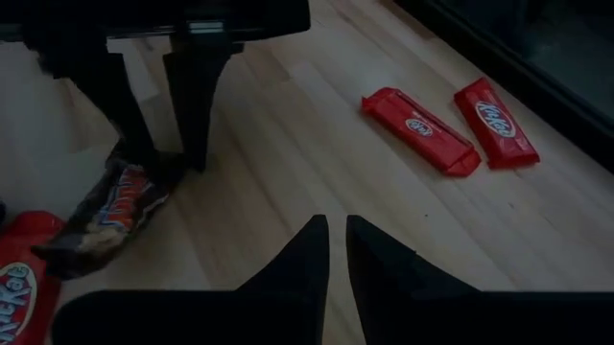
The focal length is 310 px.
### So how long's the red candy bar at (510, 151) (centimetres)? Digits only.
7.2

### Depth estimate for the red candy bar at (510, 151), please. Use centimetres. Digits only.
21.5

